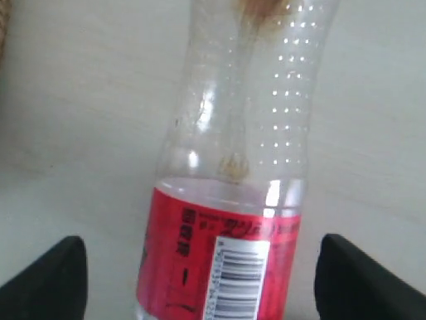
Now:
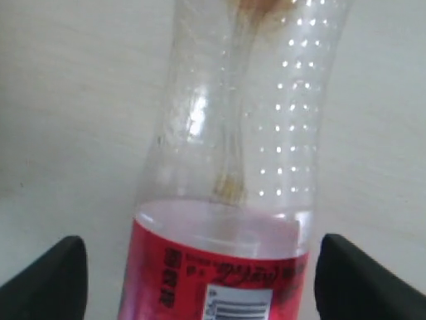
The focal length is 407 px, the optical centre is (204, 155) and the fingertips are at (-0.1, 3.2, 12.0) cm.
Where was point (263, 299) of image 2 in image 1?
[262, 250]
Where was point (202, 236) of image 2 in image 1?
[212, 198]
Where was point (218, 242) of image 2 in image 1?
[225, 202]
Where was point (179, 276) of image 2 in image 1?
[193, 230]
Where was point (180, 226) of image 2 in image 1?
[194, 191]
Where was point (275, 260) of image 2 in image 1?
[272, 218]
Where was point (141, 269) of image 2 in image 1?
[161, 226]
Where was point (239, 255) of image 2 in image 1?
[243, 212]
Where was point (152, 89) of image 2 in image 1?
[170, 81]
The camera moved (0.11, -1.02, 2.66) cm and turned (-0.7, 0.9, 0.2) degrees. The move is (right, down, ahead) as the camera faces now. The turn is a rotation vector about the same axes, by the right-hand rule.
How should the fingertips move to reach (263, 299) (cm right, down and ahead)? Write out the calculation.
In image 1: (262, 250)
Lens distortion: small
Corrected for the turn = (262, 250) rotated by (0.7, -0.9, -0.2) degrees = (256, 244)
Shift in y = 244 − 299 = -55 px
Pixels from centre = 244 − 155 = 89 px
Depth = (focal length × move down − pixels from centre × move ahead) / shift = (407 × (-1.02) − 89 × 2.66) / (-55) = (-415.14 − 236.74) / (-55) = -651.88 / (-55) = 11.9 cm
Right of the camera = (x − centre x) × depth / focal length = (263 − 204) × 11.9 / 407 = 1.7 cm
Down from the camera = (y − centre y) × depth / focal length = (299 − 155) × 11.9 / 407 = 4.2 cm
Offset = (right, down, depth) − fingertips = (1.7, 4.2, 11.9) − (-0.1, 3.2, 12.0) = (1.8, 1.0, -0.1) cm
If I closed now, would that point be between the fingertips? yes
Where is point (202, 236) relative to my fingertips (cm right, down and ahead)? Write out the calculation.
In image 1: (212, 198)
Lens distortion: small
Corrected for the turn = (212, 198) rotated by (0.7, -0.9, -0.2) degrees = (206, 193)
Shift in y = 193 − 236 = -43 px
Pixels from centre = 193 − 155 = 38 px
Depth = (focal length × move down − pixels from centre × move ahead) / shift = (407 × (-1.02) − 38 × 2.66) / (-43) = (-415.14 − 101.08) / (-43) = -516.22 / (-43) = 12.0 cm
Right of the camera = (x − centre x) × depth / focal length = (202 − 204) × 12.0 / 407 = -0.1 cm
Down from the camera = (y − centre y) × depth / focal length = (236 − 155) × 12.0 / 407 = 2.4 cm
Offset = (right, down, depth) − fingertips = (-0.1, 2.4, 12.0) − (-0.1, 3.2, 12.0) = (0.0, -0.8, 0.0) cm
If I closed now, would that point be between the fingertips? yes
